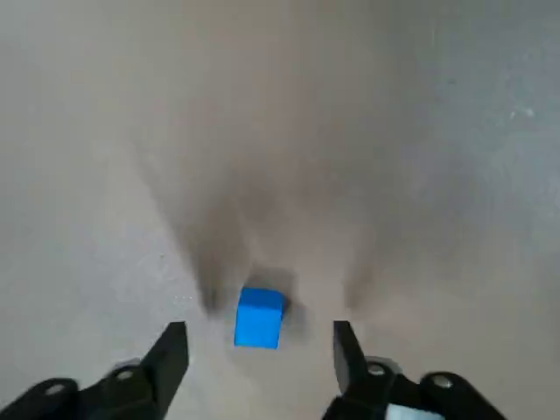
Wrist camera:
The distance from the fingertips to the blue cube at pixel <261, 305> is 1.2 cm.
